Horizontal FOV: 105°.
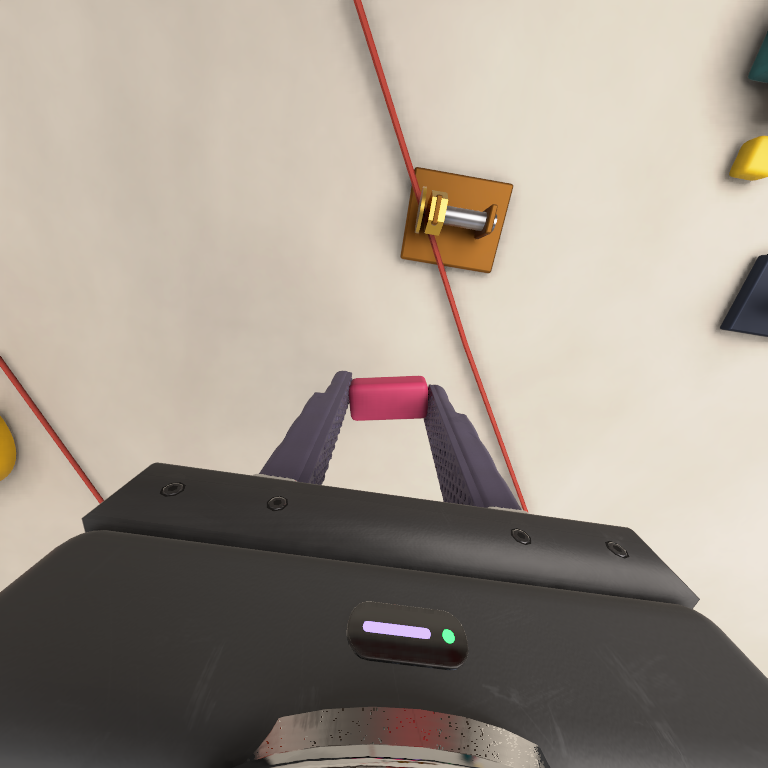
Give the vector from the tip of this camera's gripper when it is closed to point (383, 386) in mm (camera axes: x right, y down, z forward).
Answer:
(-3, -5, -22)

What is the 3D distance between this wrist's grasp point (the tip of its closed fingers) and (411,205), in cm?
20.7

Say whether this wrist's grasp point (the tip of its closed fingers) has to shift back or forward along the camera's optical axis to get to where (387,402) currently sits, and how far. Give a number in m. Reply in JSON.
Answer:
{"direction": "back", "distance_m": 0.019}

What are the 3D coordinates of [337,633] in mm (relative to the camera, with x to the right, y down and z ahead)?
(-7, 38, 45)

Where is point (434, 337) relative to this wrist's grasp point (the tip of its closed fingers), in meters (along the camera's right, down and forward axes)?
(0.057, -0.062, 0.140)

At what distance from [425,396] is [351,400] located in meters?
0.05

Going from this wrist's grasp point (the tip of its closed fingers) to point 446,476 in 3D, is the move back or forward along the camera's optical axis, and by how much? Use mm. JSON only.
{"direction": "back", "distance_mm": 78}

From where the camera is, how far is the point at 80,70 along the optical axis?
27.0cm

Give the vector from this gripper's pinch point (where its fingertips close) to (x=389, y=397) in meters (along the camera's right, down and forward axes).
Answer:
(0.001, 0.002, -0.021)

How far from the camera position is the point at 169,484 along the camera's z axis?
2.68 inches

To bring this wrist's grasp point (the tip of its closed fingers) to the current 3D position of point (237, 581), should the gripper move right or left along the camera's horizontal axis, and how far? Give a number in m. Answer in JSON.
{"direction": "left", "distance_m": 0.028}

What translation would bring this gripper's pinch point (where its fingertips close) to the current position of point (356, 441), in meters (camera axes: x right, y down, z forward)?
(-0.041, 0.072, 0.190)

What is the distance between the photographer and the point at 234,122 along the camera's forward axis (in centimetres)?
28.1

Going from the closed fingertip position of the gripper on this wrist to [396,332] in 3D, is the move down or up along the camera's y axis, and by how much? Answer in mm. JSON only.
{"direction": "up", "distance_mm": 68}

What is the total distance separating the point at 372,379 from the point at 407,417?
3.5cm

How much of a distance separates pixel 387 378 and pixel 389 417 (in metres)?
0.03

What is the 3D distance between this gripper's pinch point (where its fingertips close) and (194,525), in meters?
0.16

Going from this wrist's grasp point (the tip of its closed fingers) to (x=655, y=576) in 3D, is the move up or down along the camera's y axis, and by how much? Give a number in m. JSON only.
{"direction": "down", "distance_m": 0.036}

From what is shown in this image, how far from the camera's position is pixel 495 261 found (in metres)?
0.32

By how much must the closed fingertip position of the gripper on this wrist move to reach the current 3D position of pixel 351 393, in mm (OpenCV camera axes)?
(-24, -1, -21)
